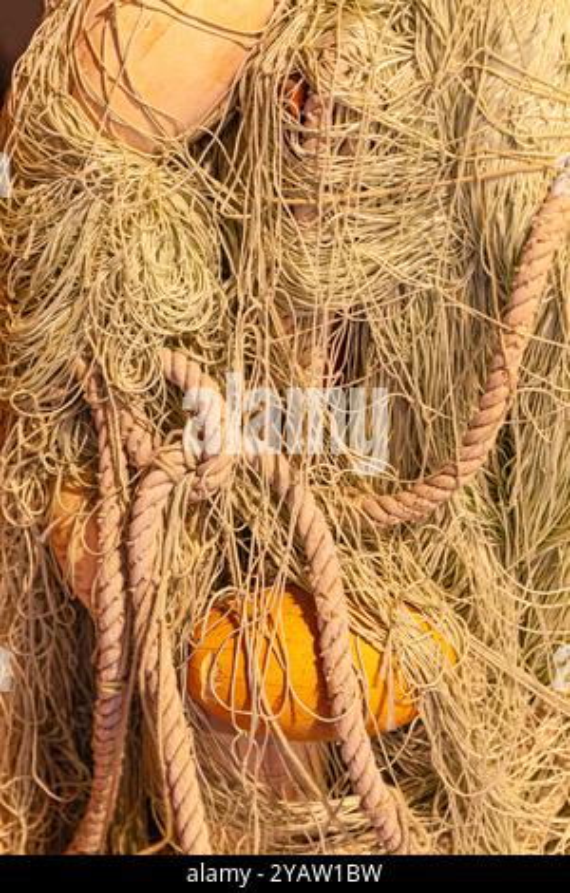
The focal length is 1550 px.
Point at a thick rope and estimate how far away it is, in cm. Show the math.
Location: (325, 612)
Opposite edges: (181, 354), (405, 848)
Apparent size = √((405 − 181)² + (848 − 354)²) = 542 px
Real size ≈ 34.0 cm
Distance from the camera = focal length × real size / apparent size = 1550 × 34.0 / 542 = 97.2 cm
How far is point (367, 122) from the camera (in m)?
0.938
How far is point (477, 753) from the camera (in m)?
1.028
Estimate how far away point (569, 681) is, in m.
1.044
